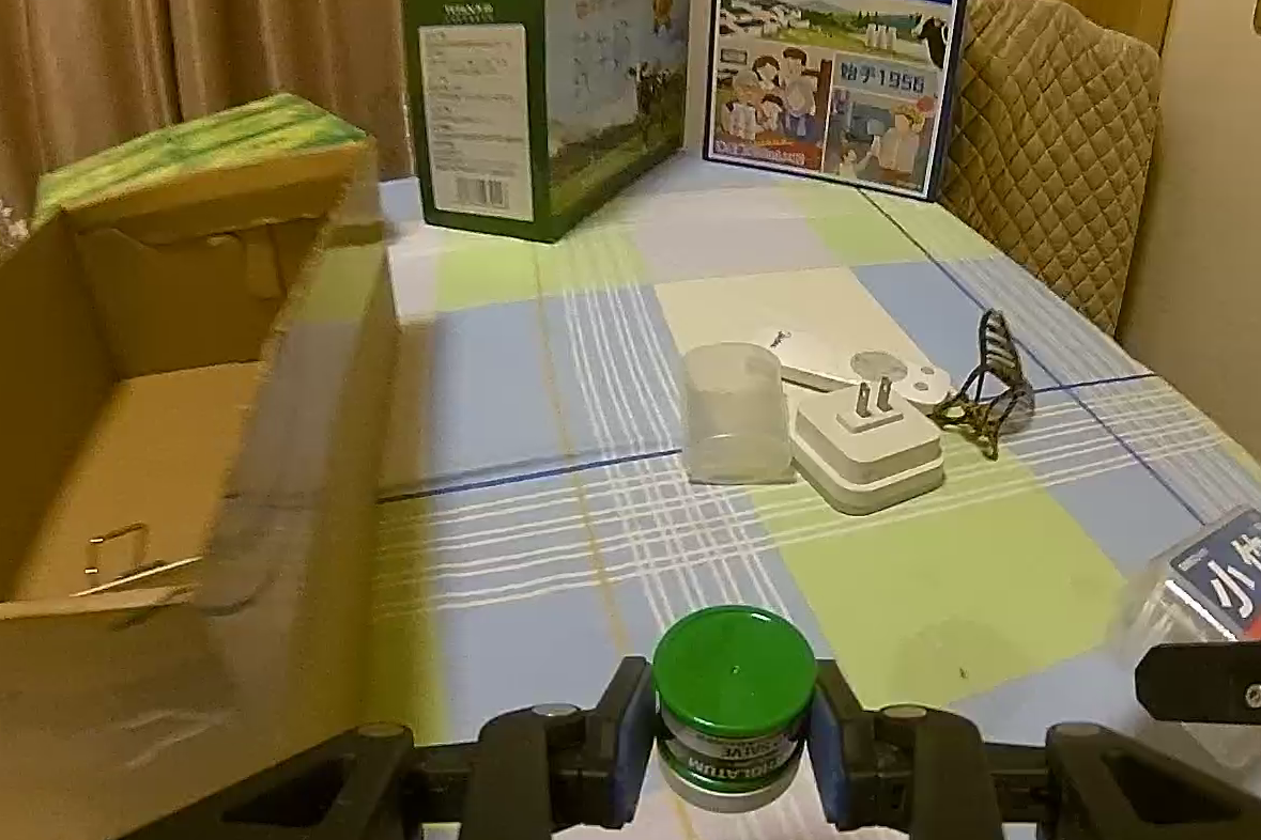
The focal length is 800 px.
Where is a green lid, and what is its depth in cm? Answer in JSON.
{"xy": [733, 672], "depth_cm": 13.6}
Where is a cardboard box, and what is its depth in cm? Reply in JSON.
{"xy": [549, 75], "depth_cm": 48.4}
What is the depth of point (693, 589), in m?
0.323
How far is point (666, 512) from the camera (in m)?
0.358
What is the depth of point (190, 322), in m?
0.397
